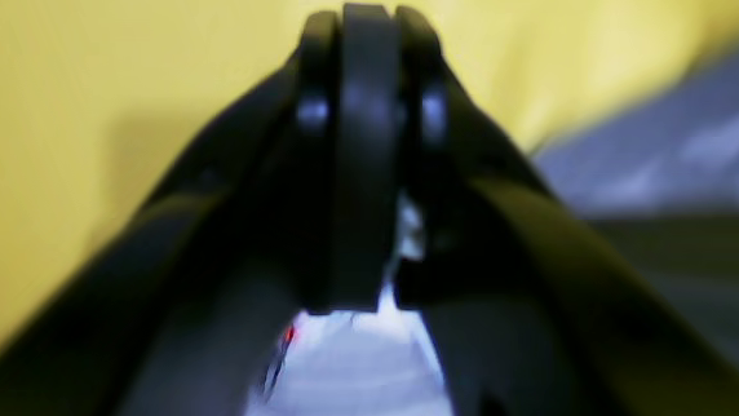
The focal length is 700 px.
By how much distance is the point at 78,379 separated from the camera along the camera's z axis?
0.191ft

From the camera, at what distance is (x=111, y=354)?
0.061 metres

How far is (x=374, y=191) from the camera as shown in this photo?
9.7 cm

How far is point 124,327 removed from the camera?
2.49 inches
